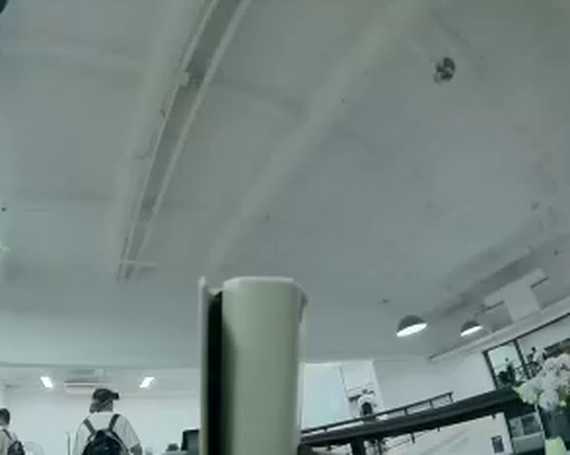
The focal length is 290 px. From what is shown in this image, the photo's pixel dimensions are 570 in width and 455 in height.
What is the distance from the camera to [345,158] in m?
3.24

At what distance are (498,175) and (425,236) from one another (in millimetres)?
1361

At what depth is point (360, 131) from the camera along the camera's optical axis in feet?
9.91

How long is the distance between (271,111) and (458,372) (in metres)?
6.79

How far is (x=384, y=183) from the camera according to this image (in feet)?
11.70

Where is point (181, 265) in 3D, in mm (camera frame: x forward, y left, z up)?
(3797, 1386, -474)

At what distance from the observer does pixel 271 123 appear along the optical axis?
279.2 cm

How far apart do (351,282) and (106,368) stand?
4.00 meters

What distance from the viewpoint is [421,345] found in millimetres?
5991

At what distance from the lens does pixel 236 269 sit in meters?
4.15

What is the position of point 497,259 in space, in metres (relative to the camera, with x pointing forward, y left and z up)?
(5.085, -4.034, -0.400)

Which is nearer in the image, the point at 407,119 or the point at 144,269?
the point at 407,119

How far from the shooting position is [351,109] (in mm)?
2833

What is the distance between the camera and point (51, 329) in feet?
8.87

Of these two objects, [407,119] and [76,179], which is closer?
[76,179]

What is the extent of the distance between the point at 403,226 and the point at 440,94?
1.90 m

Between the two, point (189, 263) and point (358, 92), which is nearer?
point (358, 92)
